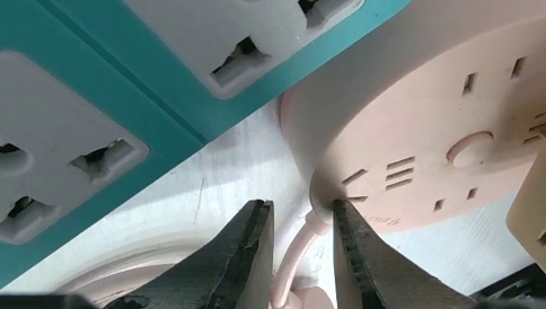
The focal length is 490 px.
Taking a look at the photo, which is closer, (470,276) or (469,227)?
(469,227)

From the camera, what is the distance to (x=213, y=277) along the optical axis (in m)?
0.086

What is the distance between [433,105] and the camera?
11.5cm

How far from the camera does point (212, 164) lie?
0.148 metres

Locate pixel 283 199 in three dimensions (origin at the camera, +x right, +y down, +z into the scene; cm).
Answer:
(0.3, 1.6, 17.6)

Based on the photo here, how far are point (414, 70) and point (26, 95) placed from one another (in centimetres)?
7.3

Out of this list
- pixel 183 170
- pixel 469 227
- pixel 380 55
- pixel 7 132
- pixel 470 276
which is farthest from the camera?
pixel 470 276

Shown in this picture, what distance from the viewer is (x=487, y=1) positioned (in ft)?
0.339

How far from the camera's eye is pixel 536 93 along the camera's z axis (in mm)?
121

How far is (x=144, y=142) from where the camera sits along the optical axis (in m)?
0.091

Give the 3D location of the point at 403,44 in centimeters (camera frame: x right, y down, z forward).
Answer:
(2.8, -2.4, 10.5)

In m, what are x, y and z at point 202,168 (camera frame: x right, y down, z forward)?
(-0.021, 0.004, 0.148)

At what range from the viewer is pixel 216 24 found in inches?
3.10

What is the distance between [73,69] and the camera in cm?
7.5

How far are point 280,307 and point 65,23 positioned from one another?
0.174m

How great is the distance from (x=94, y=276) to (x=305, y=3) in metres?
0.121

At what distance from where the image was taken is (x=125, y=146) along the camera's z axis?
0.305 feet

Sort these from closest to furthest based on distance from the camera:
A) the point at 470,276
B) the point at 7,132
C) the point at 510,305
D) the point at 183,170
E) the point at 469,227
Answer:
the point at 510,305
the point at 7,132
the point at 183,170
the point at 469,227
the point at 470,276

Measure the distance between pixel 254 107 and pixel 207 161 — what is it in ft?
0.178

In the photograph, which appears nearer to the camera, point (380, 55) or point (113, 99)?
point (113, 99)

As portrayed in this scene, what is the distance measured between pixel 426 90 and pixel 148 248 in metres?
0.106

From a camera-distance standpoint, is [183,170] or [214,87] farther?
[183,170]
